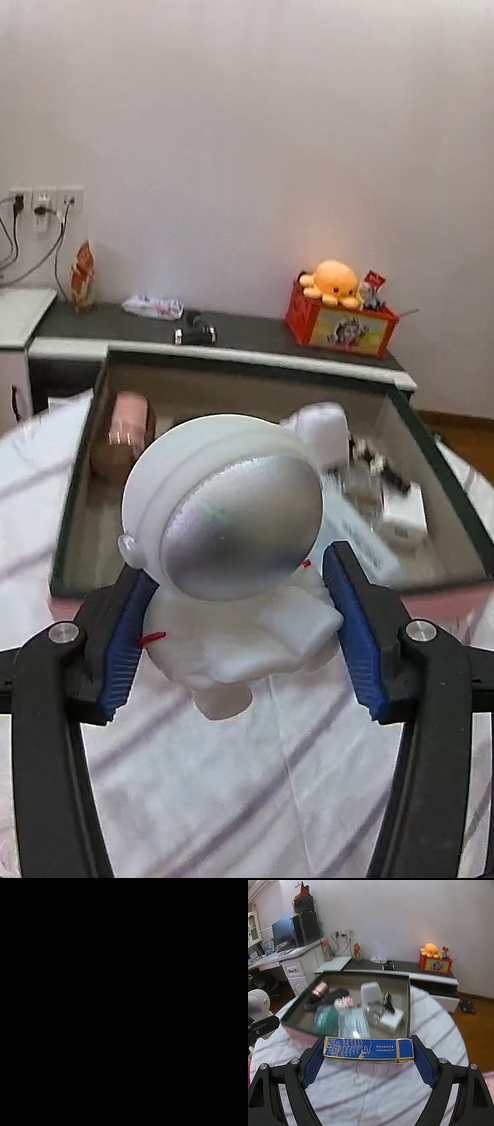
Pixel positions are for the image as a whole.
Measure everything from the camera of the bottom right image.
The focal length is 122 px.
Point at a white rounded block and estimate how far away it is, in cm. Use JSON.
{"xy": [371, 991], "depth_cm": 29.4}
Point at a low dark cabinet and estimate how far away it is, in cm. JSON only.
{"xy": [409, 969], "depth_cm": 114.3}
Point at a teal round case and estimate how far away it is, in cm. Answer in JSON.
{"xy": [328, 1020], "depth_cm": 24.0}
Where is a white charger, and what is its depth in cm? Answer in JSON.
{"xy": [391, 1021], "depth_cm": 25.1}
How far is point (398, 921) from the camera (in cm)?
100.8
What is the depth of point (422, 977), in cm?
101.9
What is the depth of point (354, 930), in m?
1.17
